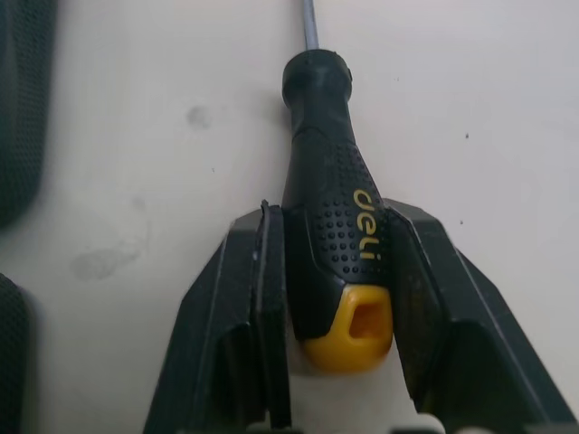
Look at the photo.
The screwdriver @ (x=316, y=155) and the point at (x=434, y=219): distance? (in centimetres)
around 3.3 cm
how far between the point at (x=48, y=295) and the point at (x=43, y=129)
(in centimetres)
around 5.3 cm
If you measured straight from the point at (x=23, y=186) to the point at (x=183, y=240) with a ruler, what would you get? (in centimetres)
around 4.9 cm
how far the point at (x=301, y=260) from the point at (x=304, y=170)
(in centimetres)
around 2.3 cm
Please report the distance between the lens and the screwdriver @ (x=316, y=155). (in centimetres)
around 8.9 cm
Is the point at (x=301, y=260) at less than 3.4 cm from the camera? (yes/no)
no
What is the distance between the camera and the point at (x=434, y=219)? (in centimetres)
around 7.4 cm
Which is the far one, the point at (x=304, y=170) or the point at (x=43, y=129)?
the point at (x=43, y=129)
